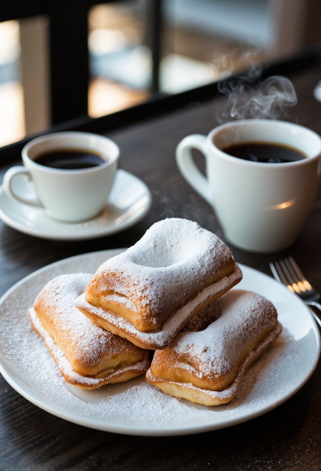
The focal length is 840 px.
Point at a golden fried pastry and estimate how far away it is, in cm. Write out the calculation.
Pixel: (159, 283)
Endpoints: (93, 321), (225, 246)
Size in the image = sqrt((225 - 93)^2 + (321 - 246)^2) = 152 px
Real size: about 8.7 cm
Depth = focal length * real size / size in the image = 840 * 8.7 / 152 = 48.1 cm
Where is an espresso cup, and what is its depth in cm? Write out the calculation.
Pixel: (67, 182)
Endpoints: (4, 185), (117, 168)
Size in the image = sqrt((117 - 4)^2 + (185 - 168)^2) = 114 px
Real size: about 8.9 cm
Depth = focal length * real size / size in the image = 840 * 8.9 / 114 = 65.6 cm
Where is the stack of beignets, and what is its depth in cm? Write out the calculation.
Pixel: (157, 318)
Endpoints: (30, 320), (275, 314)
Size in the image = sqrt((275 - 30)^2 + (320 - 314)^2) = 245 px
Real size: about 14.1 cm
Depth = focal length * real size / size in the image = 840 * 14.1 / 245 = 48.3 cm
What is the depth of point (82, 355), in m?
0.48
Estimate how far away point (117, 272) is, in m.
0.48
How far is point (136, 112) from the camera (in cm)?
86.1
